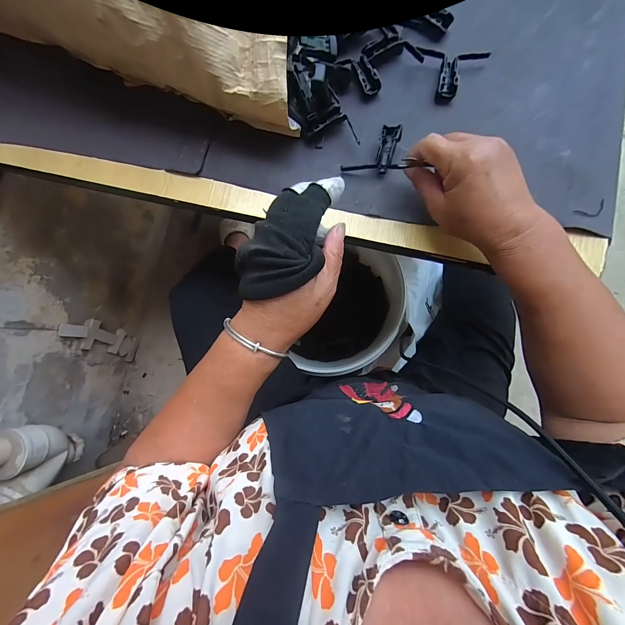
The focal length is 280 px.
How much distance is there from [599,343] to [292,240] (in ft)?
0.831

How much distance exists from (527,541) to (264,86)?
0.380 metres

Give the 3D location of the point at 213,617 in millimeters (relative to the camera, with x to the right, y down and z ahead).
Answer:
(-45, 138, 127)

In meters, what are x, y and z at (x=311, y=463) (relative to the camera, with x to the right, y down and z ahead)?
(0.000, 0.107, 0.199)

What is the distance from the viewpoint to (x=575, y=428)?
0.242 m

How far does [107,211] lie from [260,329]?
0.624 m

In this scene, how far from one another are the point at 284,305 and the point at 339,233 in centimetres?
7.7

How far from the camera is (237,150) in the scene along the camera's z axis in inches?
12.64

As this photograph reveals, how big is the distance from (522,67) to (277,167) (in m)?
0.295

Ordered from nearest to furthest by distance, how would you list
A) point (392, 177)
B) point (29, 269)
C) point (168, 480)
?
point (168, 480)
point (392, 177)
point (29, 269)

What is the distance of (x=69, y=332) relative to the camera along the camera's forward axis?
23.74 inches

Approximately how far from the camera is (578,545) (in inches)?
6.00

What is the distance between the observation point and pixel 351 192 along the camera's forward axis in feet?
1.006

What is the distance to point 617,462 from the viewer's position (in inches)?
7.22

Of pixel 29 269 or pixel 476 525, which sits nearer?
pixel 476 525

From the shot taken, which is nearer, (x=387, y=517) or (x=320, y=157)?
(x=387, y=517)

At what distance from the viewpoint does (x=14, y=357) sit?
0.508 meters

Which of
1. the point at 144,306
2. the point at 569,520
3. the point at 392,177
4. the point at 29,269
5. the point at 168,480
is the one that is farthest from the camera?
the point at 144,306

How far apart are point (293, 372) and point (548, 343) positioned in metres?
0.337

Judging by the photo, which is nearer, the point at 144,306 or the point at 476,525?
the point at 476,525

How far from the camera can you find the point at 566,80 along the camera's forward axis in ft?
0.996

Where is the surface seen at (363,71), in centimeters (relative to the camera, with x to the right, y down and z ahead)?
(5.6, -26.8, 31.2)

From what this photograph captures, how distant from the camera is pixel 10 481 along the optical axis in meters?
0.501
